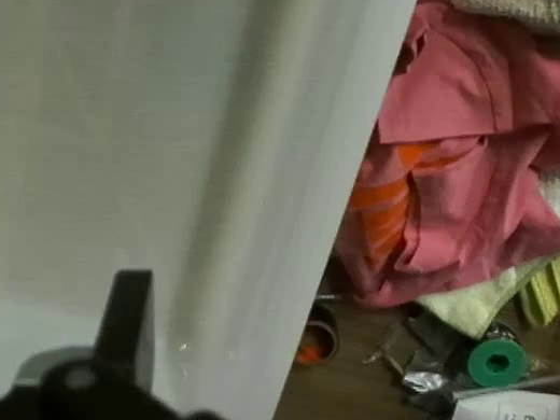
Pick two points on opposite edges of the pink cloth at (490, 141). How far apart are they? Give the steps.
Actual size ~ 20.3 cm
Edge pixels: (440, 291), (527, 33)
Size in pixels = sqrt((527 - 440)**2 + (291 - 33)**2) = 272 px
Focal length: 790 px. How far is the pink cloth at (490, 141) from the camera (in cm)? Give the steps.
Distance from the camera = focal length * actual size / size in pixels = 790 * 20.3 / 272 = 59.0 cm
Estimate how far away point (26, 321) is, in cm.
37.8
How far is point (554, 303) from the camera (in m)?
0.640
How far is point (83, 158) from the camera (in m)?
0.352
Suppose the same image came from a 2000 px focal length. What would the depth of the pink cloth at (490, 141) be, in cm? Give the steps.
Distance from the camera = focal length * actual size / size in pixels = 2000 * 20.3 / 272 = 149.3 cm
